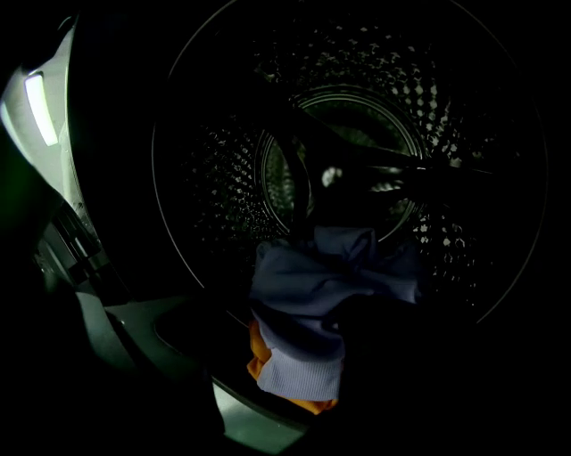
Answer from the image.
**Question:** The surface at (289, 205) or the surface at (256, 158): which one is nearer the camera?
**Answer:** The surface at (256, 158).

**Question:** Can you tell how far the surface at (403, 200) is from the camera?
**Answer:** Around 30.7 cm.

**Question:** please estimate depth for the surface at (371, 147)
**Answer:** Around 28.7 cm.

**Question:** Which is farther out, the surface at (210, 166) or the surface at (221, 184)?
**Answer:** The surface at (221, 184).

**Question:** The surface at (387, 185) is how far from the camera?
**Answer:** Around 31.4 cm.

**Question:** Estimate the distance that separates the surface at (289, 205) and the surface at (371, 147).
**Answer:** Around 31.5 cm.

